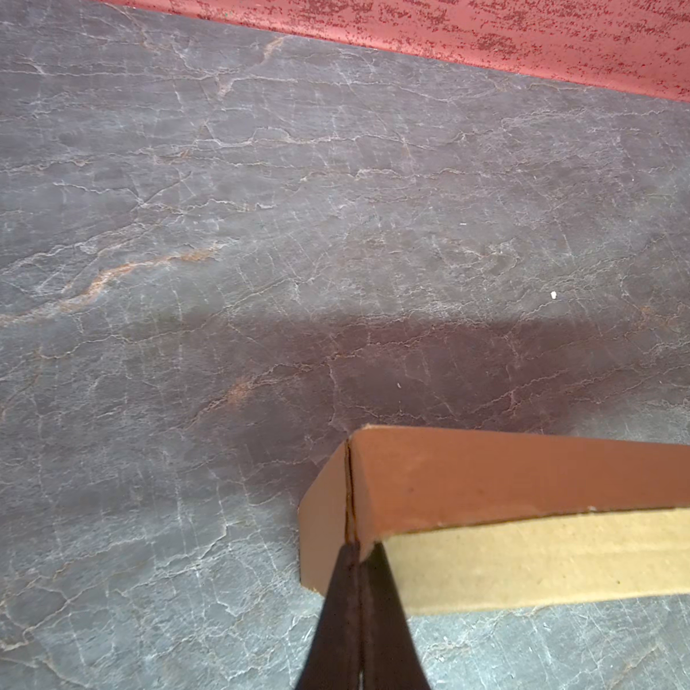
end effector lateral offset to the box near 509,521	right 4 cm
